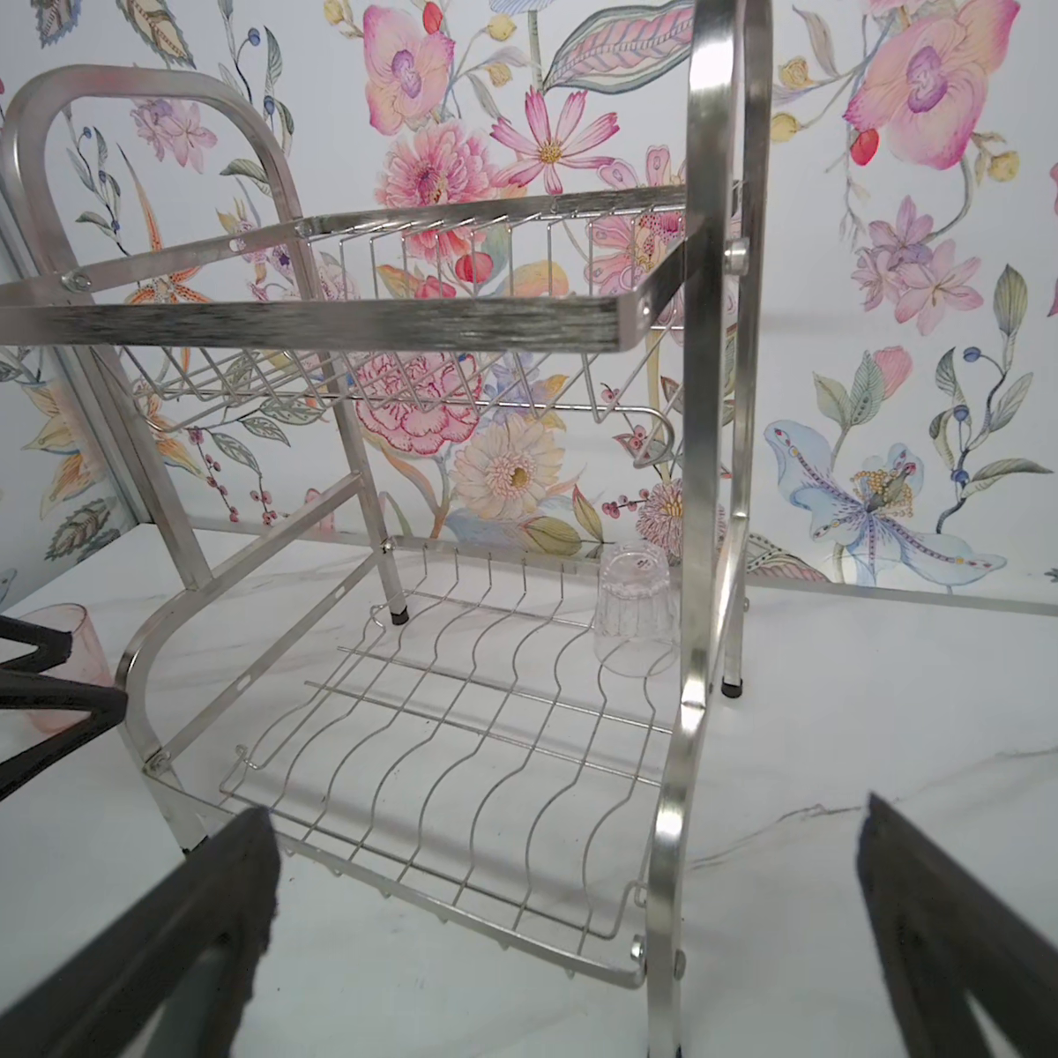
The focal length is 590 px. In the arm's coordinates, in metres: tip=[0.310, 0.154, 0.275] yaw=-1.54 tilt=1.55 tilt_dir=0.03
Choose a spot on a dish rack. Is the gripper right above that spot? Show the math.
Dish rack: pixel (480, 773)
Going straight down, the gripper lands: below the image
Error right in the image ≈ -0.078 m
Error up in the image ≈ 0.229 m
Image right, in the arm's axes = (cos(yaw), sin(yaw)) = (cos(-1.54), sin(-1.54)) = (0.031, -1.000)
Image up, in the arm's axes = (-sin(yaw), cos(yaw)) = (1.000, 0.031)
Move = error right * image right + error up * image up = -0.078 * (0.031, -1.000) + 0.229 * (1.000, 0.031) = (0.227, 0.085) m
Goal = tip + move = (0.310, 0.154) + (0.227, 0.085) = (0.537, 0.239) m
Length of the move = sqrt(0.227^2 + 0.085^2) = 0.242 m
Lined up (within 0.02 m)? 0.242 >= 0.02, so no
